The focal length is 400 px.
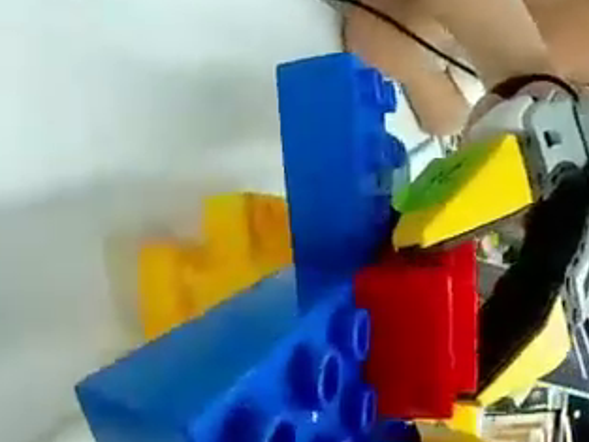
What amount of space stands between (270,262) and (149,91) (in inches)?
3.33

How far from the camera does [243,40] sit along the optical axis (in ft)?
0.682

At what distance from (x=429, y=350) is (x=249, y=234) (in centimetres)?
7.4

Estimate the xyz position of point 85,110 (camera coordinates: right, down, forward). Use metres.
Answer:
(-0.073, -0.038, 0.120)

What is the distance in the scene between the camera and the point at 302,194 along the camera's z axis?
8.9cm

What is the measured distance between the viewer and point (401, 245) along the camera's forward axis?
0.081 meters

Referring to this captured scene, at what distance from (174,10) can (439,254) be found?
6.22 inches

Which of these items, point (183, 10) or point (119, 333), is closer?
point (119, 333)

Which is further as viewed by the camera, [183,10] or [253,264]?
[183,10]

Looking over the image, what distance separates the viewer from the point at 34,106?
0.335 feet

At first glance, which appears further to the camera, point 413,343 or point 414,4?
point 414,4

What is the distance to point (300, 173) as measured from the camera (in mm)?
89

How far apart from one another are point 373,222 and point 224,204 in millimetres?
66

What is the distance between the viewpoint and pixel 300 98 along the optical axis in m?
0.087

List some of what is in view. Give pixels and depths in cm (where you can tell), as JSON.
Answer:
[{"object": "large blue block", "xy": [247, 441]}, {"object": "tall blue block", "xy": [334, 168], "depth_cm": 8.6}, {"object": "green-topped yellow block", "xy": [465, 187], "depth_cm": 8.5}, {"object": "red block", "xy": [418, 333], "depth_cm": 7.2}]

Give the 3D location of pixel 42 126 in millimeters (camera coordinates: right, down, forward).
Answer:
(-81, -30, 105)

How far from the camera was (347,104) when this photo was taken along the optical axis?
3.29 inches

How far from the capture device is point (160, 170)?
5.92 inches
